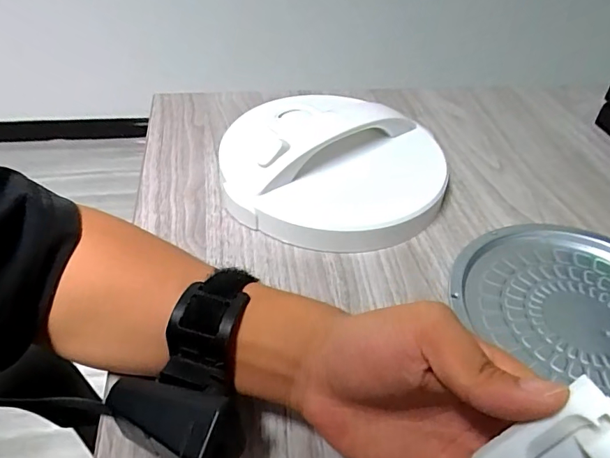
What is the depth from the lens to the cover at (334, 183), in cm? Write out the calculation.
Opposite edges: (218, 172), (447, 172)
Real size across the view ≈ 19.9 cm
Apparent size = 447 - 218 = 229 px
Focal length ≈ 470 px
Distance = focal length * real size / apparent size = 470 * 19.9 / 229 = 40.8 cm
